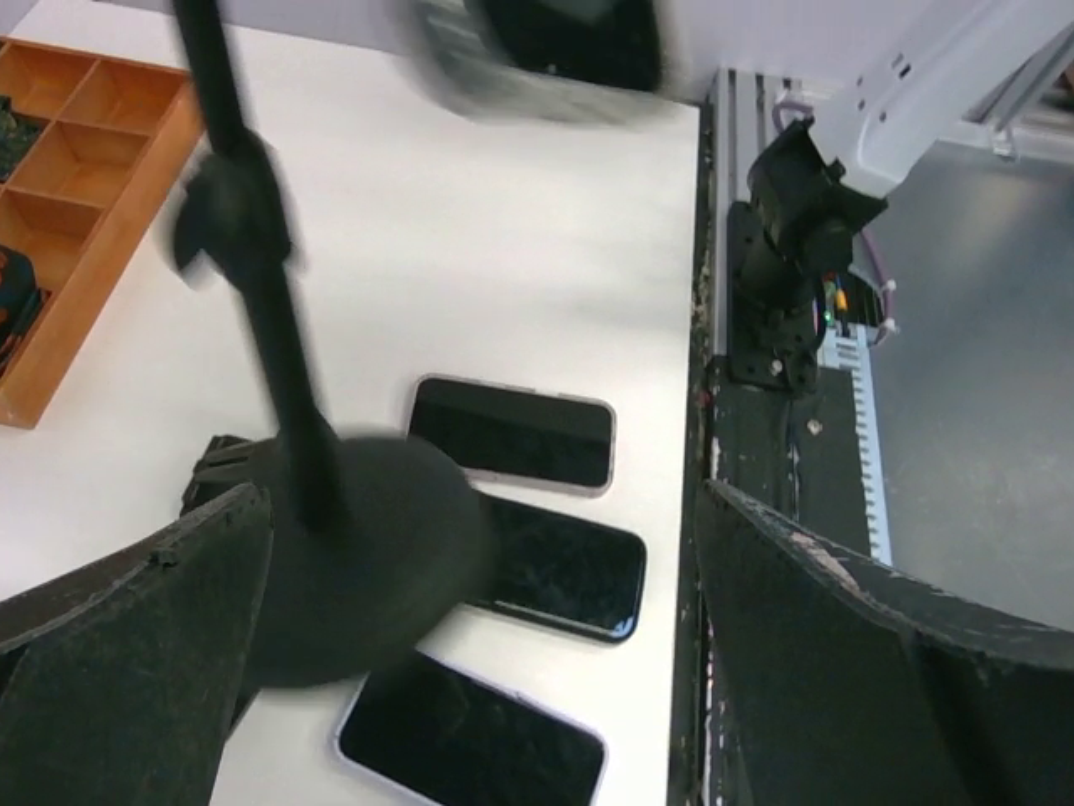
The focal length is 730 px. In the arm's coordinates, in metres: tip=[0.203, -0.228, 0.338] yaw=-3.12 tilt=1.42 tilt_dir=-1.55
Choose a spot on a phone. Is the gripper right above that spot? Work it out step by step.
Phone: at (524, 437)
Spot straight below the gripper: (470, 719)
Offset right in the image: about 0.037 m
Offset up in the image: about 0.188 m
Image right, in the arm's axes = (cos(yaw), sin(yaw)) = (cos(-3.12), sin(-3.12)) = (-1.000, -0.022)
Image up, in the arm's axes = (-sin(yaw), cos(yaw)) = (0.022, -1.000)
Move = offset right * image right + offset up * image up = 0.037 * (-1.000, -0.022) + 0.188 * (0.022, -1.000) = (-0.033, -0.189) m
New position = tip + move = (0.203, -0.228) + (-0.033, -0.189) = (0.170, -0.417) m
Length of the move = sqrt((-0.033)^2 + (-0.189)^2) = 0.192 m
Lined up (within 0.02 m)? 0.192 >= 0.02, so no
